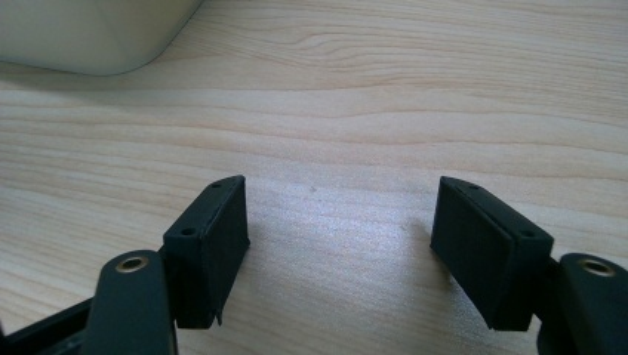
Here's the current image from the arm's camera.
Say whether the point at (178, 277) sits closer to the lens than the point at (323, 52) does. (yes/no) yes
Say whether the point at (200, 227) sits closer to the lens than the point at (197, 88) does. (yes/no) yes
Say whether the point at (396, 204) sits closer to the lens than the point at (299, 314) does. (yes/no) no
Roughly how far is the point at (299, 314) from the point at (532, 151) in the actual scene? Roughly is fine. 13 centimeters
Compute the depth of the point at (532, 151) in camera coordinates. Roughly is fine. 15 centimeters
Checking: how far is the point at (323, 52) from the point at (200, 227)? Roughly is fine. 15 centimeters
